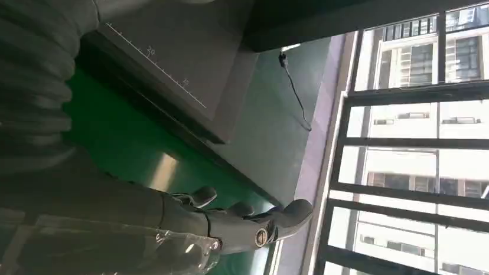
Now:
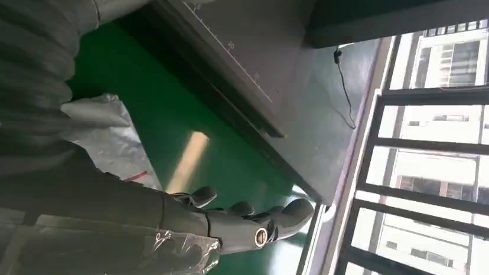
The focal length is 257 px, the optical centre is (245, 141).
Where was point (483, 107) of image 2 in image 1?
[438, 104]
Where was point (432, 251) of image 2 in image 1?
[405, 242]
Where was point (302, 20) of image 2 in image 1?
[238, 25]
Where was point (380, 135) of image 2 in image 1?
[348, 135]
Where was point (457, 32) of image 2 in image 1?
[412, 36]
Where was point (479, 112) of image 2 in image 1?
[436, 109]
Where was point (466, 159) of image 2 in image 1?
[428, 153]
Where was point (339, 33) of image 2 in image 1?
[274, 38]
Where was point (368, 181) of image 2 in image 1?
[340, 180]
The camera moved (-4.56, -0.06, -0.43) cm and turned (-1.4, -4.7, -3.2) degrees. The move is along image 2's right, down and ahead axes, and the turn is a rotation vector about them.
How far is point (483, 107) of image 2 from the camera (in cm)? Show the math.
Same point in image 1: (438, 104)
Lens distortion: small
Corrected for the turn = (438, 104) rotated by (1.4, 4.7, 3.2) degrees = (476, 107)
Parallax in x = 476 - 483 = -7 px, too small to triangulate
Estimated depth: about 187.6 cm
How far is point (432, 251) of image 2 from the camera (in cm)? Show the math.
Same point in image 1: (405, 242)
Lens distortion: small
Corrected for the turn = (405, 242) rotated by (1.4, 4.7, 3.2) degrees = (428, 250)
Parallax in x = 428 - 432 = -4 px, too small to triangulate
Estimated depth: about 177.6 cm
